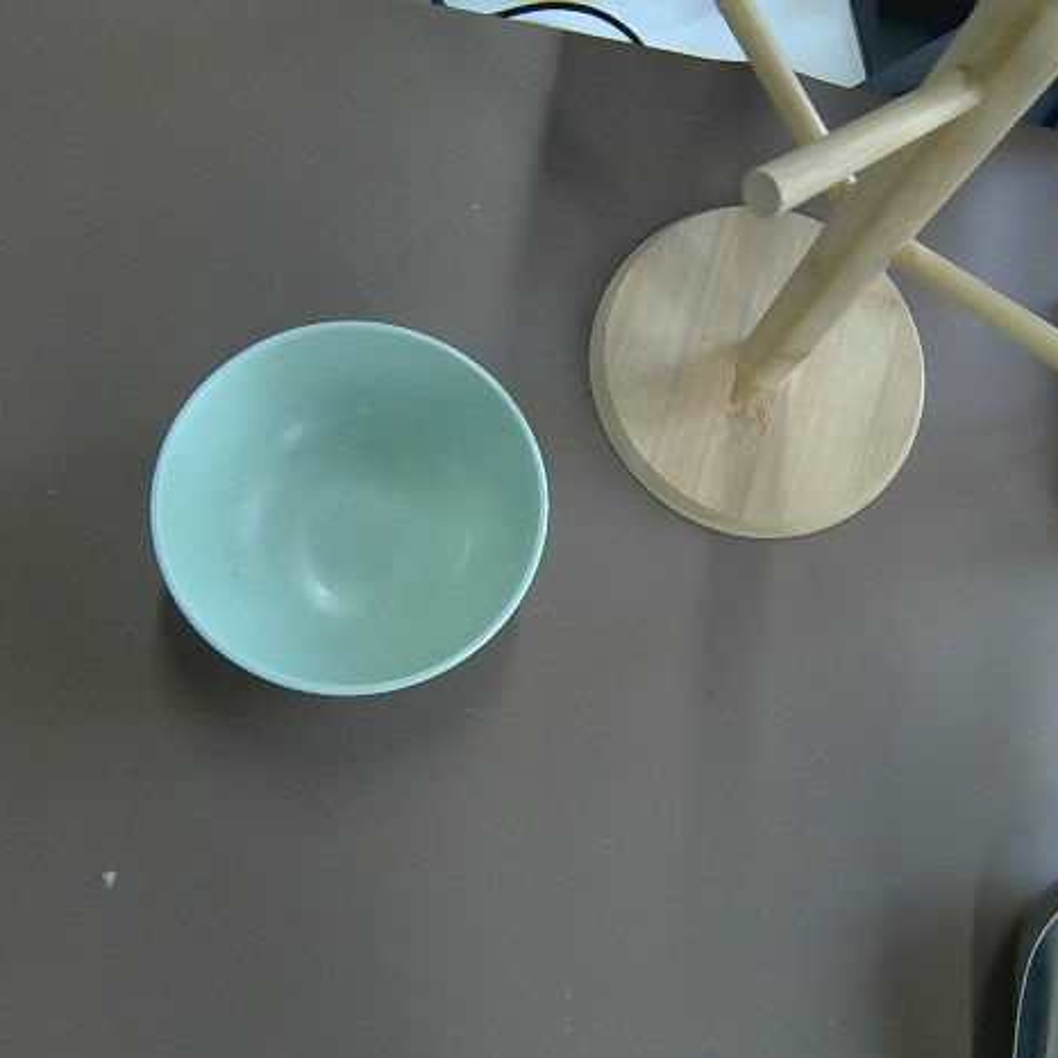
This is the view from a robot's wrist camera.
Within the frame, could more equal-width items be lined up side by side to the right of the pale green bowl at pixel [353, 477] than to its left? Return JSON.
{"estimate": "yes"}

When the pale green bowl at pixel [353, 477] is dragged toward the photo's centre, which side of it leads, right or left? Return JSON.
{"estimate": "right"}

